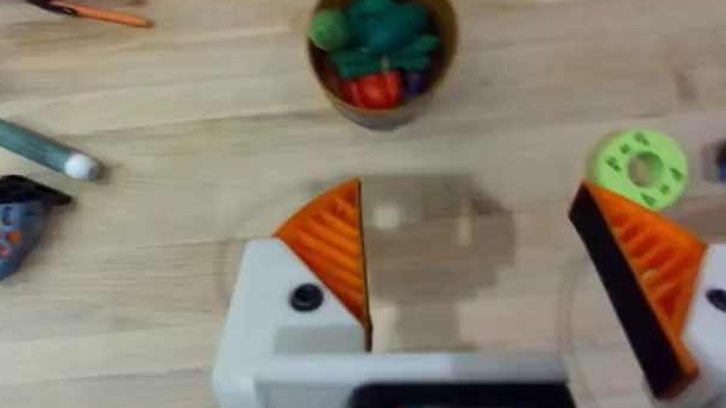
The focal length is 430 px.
Tell me the distance from the viewpoint to pixel (464,118). In centimetres, please.
=> 50.9
I'm wondering how far pixel (526,280) is from pixel (477,5). In centimetres, please.
=> 33.9
Please compare pixel (477,5) and pixel (526,280) and say which is nearer to the camera.
=> pixel (526,280)
What's the depth to pixel (550,165), in centimetres?
=> 49.3
depth of pixel (639,39)
In centimetres, please.
=> 52.3
Quick check: how far is pixel (703,123) from pixel (550,165), in centimetres?
=> 18.4
What is the distance between the camera and pixel (703,123), in centimetres?
=> 49.8
